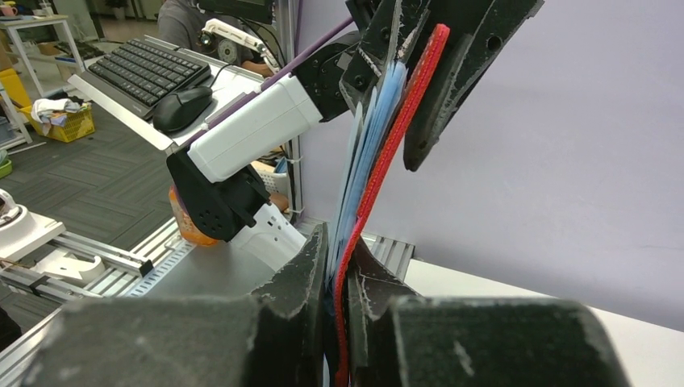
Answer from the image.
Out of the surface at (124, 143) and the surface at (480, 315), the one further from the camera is the surface at (124, 143).
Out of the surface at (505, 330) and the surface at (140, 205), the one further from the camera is the surface at (140, 205).
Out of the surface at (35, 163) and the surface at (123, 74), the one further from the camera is the surface at (35, 163).
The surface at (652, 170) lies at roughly 55.5 cm from the camera.
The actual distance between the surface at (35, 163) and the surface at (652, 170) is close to 351.2 cm.
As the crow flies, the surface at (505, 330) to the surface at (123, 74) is 78.7 cm.
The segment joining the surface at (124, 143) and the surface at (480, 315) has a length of 347.5 cm.
